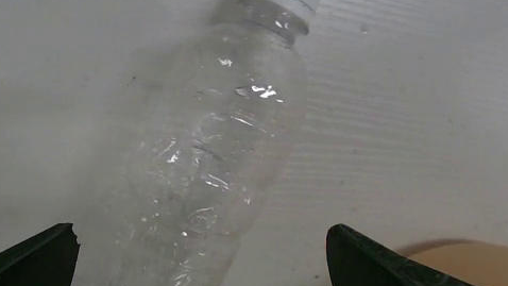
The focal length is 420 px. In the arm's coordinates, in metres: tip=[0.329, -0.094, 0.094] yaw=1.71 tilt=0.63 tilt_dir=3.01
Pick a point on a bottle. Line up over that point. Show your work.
Bottle: at (203, 167)
Going straight down, the gripper lands at: (178, 179)
Error right in the image: about 0.014 m
Error up in the image: about 0.005 m
Image right, in the arm's axes = (cos(yaw), sin(yaw)) = (cos(1.71), sin(1.71)) = (-0.139, 0.990)
Image up, in the arm's axes = (-sin(yaw), cos(yaw)) = (-0.990, -0.139)
Move = error right * image right + error up * image up = 0.014 * (-0.139, 0.990) + 0.005 * (-0.990, -0.139) = (-0.007, 0.013) m
New position = tip + move = (0.329, -0.094) + (-0.007, 0.013) = (0.322, -0.081) m
Distance to move = sqrt((-0.007)^2 + 0.013^2) = 0.015 m
Lined up to begin with (within 0.02 m)? 0.015 < 0.02, so yes
